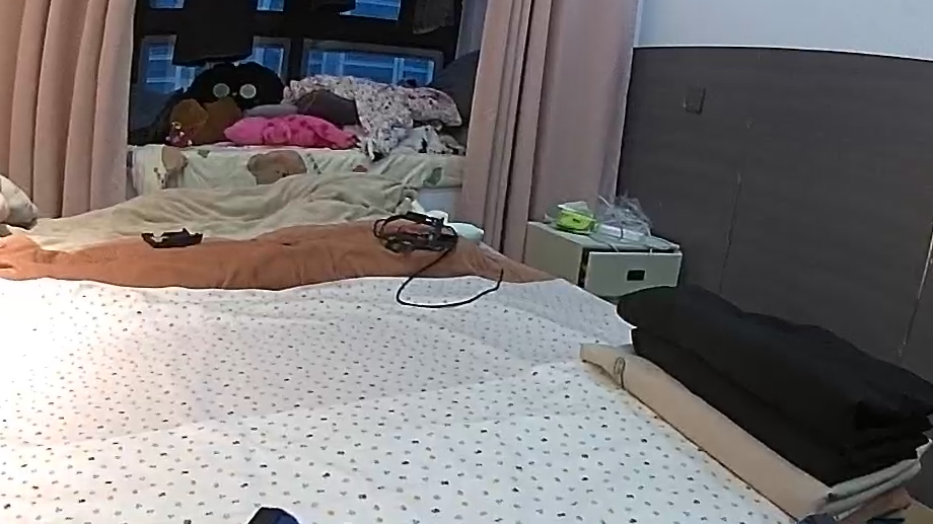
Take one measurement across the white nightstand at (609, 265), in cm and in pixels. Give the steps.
Real span ≈ 51.5 cm
Endpoints: (523, 254), (679, 275)
Span in the image = √((679 − 523)² + (275 − 254)²) = 157 px
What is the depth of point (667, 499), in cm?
56.7
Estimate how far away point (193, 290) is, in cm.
93.2
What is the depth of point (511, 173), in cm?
198.3
